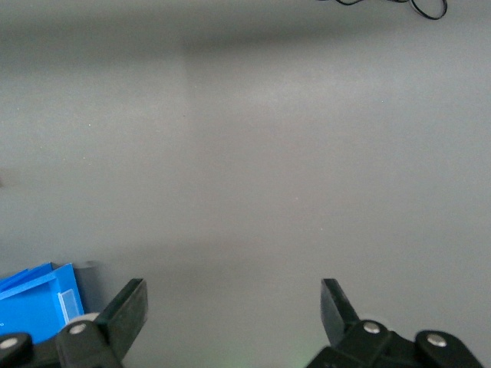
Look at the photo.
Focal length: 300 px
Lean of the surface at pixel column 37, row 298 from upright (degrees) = 88
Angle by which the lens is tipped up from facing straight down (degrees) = 8
